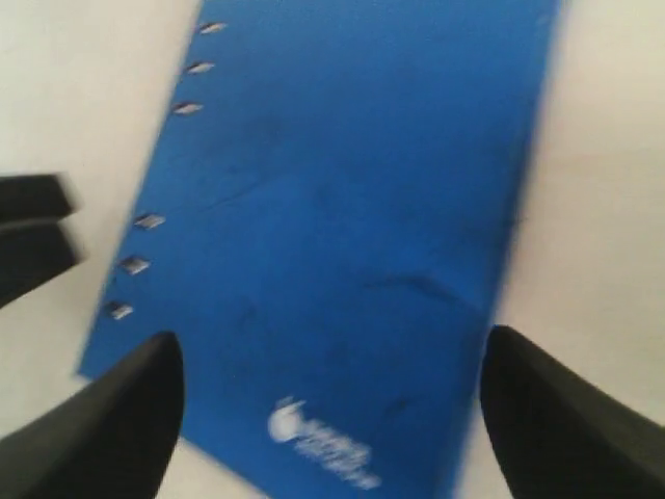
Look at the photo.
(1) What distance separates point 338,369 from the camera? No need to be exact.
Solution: 15 centimeters
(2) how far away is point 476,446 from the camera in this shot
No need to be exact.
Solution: 13 centimeters
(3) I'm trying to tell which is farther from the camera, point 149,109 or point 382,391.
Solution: point 149,109
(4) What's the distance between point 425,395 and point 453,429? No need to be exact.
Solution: 1 centimeter
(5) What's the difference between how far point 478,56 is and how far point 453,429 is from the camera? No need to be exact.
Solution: 3 centimeters
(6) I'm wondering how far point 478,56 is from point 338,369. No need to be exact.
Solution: 10 centimeters
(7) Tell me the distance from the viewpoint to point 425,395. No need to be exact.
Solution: 14 centimeters
